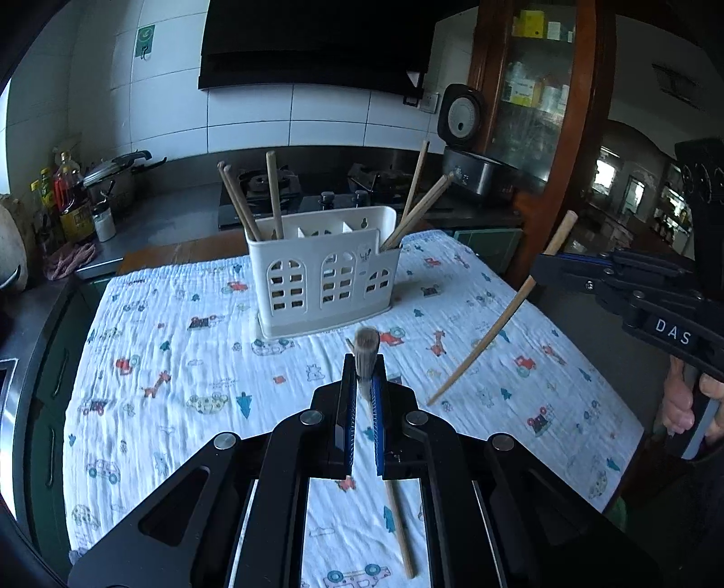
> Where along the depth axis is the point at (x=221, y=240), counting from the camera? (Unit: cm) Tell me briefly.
Depth: 53.9 centimetres.
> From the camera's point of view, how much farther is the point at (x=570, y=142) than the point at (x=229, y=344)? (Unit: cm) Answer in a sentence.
It's 39.9 centimetres deeper.
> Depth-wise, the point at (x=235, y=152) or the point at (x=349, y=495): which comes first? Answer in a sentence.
The closer one is the point at (x=349, y=495).
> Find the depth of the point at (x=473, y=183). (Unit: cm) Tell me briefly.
About 96.5 centimetres from the camera.
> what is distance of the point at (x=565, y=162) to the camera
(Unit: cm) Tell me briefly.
77.9 centimetres or so.
